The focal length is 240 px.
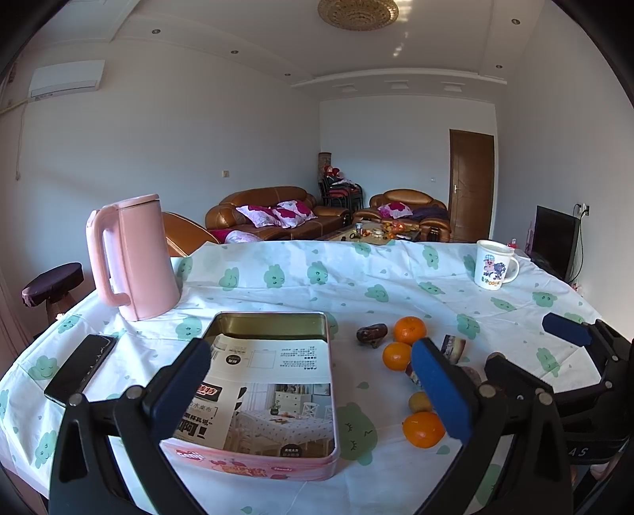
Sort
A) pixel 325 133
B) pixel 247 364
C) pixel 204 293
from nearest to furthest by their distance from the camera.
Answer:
1. pixel 247 364
2. pixel 204 293
3. pixel 325 133

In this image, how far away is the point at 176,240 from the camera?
46.12 inches

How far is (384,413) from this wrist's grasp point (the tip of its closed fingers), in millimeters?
150

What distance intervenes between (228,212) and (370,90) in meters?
3.52

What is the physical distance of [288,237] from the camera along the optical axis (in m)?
2.59

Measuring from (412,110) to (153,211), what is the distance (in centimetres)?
481.2

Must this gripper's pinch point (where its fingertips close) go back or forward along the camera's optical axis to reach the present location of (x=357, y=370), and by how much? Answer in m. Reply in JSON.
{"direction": "forward", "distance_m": 0.138}

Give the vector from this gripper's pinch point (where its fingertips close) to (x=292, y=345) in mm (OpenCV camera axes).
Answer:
(-23, 65, 183)

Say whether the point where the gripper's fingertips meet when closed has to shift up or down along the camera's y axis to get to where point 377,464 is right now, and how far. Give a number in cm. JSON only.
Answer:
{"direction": "down", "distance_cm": 13.0}

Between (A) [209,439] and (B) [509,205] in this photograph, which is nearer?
(A) [209,439]

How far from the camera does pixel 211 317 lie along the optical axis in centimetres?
36.7

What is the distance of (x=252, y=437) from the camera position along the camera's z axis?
0.594 feet

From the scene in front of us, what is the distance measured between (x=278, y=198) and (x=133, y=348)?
3254 mm

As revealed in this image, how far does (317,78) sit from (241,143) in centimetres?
191.8

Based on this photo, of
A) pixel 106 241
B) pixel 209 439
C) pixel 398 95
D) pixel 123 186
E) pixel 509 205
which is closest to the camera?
pixel 209 439

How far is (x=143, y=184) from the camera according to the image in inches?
74.30

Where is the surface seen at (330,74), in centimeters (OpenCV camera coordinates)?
(34.1, -330.4, 307.6)

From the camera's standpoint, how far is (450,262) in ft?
1.75

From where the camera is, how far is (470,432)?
5.2 cm

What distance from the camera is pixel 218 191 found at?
276.2 cm

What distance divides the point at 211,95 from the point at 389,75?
2718mm

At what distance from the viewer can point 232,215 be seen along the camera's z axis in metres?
2.55

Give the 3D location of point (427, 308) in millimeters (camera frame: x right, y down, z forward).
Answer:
(208, 66, 391)

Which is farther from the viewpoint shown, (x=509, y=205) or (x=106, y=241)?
(x=509, y=205)

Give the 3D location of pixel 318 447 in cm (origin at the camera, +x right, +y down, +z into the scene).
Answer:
(0.7, 15.6, 17.3)

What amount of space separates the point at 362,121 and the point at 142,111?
12.715ft

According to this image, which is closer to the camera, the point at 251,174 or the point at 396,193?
the point at 251,174
